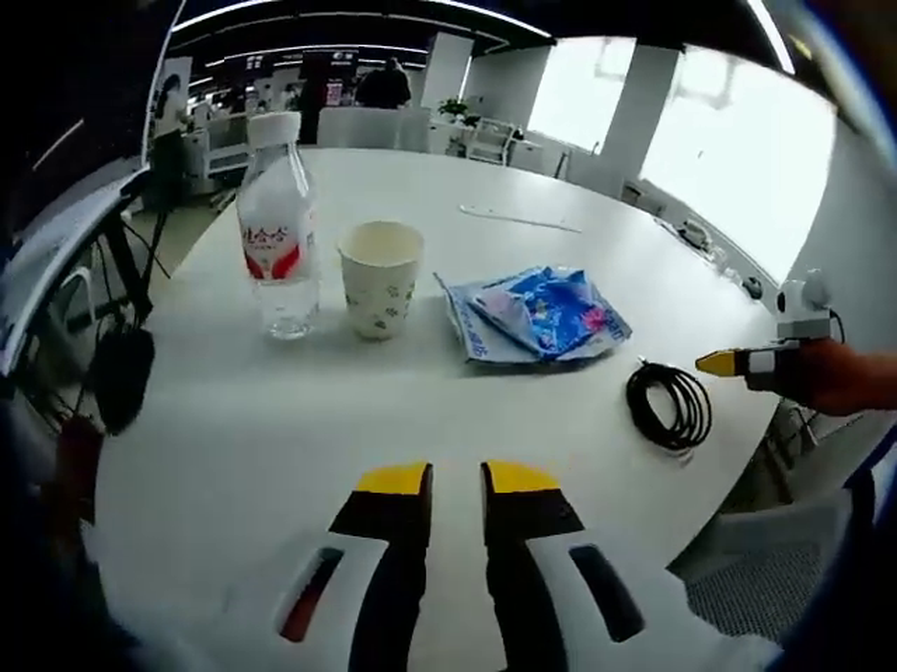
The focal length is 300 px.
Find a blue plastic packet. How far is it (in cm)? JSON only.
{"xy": [547, 308], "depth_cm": 29.3}
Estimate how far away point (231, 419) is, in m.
0.16
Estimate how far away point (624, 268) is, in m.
0.52
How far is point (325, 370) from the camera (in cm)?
21.0
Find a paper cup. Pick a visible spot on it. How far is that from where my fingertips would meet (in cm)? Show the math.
Where the fingertips would meet: at (451, 447), depth ≈ 12.4 cm
Paper cup: at (381, 252), depth ≈ 23.4 cm
Ahead = object depth - fingertip depth = 23.4 - 12.4 = 11.0 cm
Right of the fingertips ≈ -6.0 cm
Down from the fingertips ≈ -11.8 cm
Total distance = sqrt(ahead^2 + right^2 + down^2) = sqrt(11.0^2 + (-6.0)^2 + (-11.8)^2) = 17.2 cm
